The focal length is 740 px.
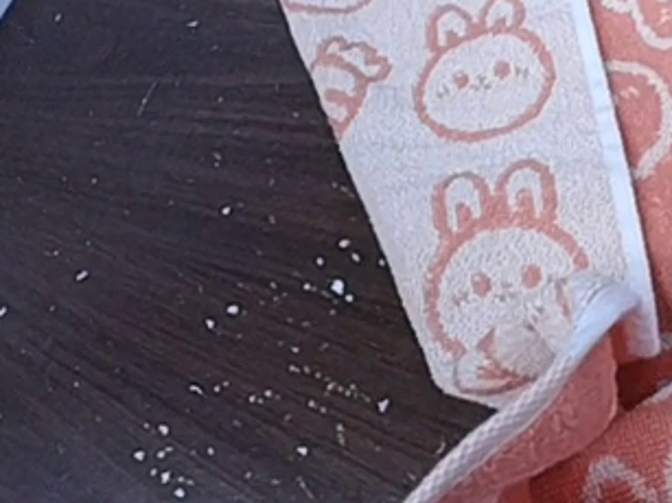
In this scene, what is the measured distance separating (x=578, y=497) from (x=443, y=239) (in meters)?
0.089

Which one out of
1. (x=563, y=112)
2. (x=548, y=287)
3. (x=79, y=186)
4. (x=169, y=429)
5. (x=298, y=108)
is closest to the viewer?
(x=548, y=287)

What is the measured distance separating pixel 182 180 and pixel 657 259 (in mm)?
185

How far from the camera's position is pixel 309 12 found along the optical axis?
0.295m

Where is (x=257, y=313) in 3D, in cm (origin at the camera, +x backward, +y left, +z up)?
(-25.0, 2.7, -2.1)

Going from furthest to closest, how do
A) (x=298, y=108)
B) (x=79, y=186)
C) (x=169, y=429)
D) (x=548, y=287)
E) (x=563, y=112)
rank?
1. (x=79, y=186)
2. (x=298, y=108)
3. (x=169, y=429)
4. (x=563, y=112)
5. (x=548, y=287)

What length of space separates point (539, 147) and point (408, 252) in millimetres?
52

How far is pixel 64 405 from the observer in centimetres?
27.2

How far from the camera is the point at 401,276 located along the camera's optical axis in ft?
0.739

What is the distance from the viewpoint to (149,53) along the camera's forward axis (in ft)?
1.135

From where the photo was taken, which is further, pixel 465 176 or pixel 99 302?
pixel 99 302

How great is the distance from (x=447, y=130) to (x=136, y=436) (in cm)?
15.0

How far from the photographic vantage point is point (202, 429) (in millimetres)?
240

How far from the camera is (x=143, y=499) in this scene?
238mm

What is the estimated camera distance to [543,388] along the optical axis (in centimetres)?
13.7

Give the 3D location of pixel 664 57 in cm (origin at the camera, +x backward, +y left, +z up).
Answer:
(-21.2, -10.2, 6.2)

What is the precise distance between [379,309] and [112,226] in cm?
13.2

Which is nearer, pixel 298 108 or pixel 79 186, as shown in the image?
pixel 298 108

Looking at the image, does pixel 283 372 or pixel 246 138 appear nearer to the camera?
pixel 283 372

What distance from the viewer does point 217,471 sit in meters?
0.230

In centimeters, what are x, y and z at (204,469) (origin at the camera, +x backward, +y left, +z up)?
(-23.2, 4.3, -7.0)

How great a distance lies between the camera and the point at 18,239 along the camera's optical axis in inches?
12.99

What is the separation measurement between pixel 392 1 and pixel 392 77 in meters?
0.039
